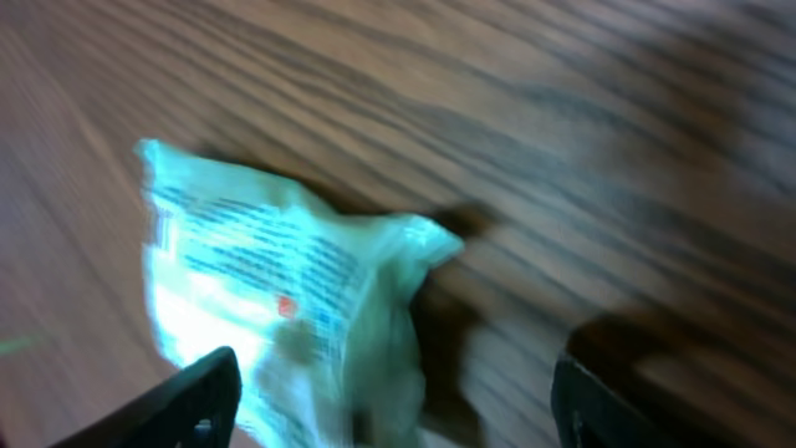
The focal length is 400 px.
Operator: how far left-right is the green packet @ (286, 279) relative to the hand
In m, please. Round it. Tell me briefly.
Robot: 0.03m left, more or less.
